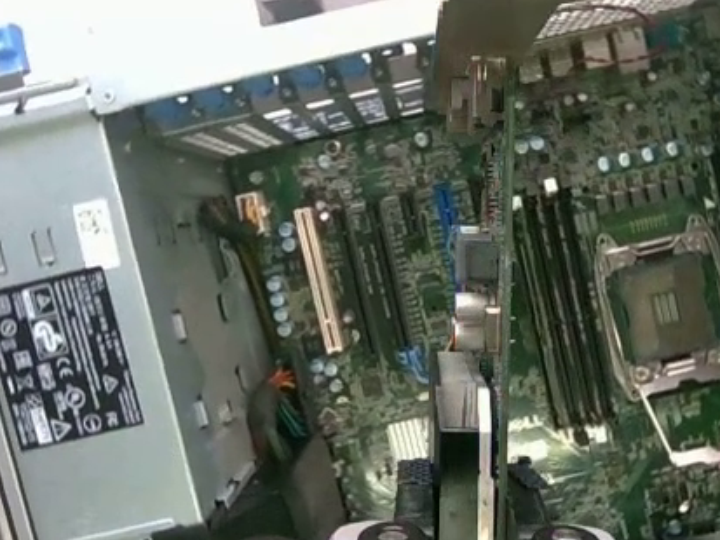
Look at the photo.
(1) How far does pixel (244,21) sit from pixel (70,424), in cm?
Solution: 26.4 centimeters
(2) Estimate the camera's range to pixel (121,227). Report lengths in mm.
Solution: 274 millimeters
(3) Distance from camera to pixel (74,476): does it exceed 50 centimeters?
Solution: no
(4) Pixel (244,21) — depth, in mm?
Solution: 430 millimeters
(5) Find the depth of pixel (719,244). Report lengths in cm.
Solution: 38.7 centimeters
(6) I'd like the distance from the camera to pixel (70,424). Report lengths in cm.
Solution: 28.1 centimeters
